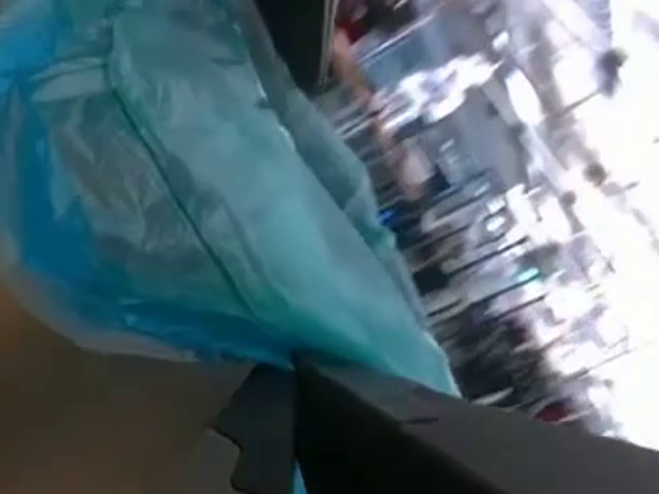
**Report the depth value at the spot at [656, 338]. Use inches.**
The camera is 144.3in from the spot at [656, 338].

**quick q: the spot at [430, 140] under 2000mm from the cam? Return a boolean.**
False

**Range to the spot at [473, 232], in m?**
It's roughly 3.812m from the lens.

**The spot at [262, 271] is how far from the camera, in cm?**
Looks like 10.1cm.

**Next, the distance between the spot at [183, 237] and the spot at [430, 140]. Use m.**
Just about 3.835m.

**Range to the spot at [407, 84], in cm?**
Maybe 374.8cm.

